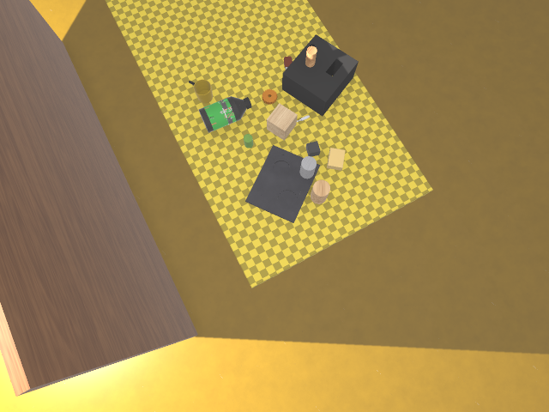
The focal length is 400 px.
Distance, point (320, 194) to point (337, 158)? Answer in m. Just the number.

0.137

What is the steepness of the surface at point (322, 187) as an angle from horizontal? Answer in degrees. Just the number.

0

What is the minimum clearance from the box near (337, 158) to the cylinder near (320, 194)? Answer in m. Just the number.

0.061

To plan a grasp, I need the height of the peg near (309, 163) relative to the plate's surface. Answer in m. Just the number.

0.065

